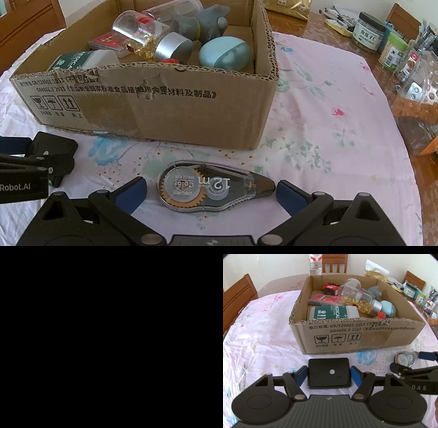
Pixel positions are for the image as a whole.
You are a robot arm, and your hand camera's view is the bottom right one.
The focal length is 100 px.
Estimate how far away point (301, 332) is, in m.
0.124
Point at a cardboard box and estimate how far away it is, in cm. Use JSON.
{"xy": [370, 335], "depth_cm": 14.3}
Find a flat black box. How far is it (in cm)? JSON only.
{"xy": [329, 373], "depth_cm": 14.2}
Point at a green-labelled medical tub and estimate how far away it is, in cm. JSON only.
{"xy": [330, 314], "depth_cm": 15.6}
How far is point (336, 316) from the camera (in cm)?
15.3
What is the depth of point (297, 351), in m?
0.177
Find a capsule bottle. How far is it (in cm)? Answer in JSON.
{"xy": [358, 298], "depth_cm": 18.9}
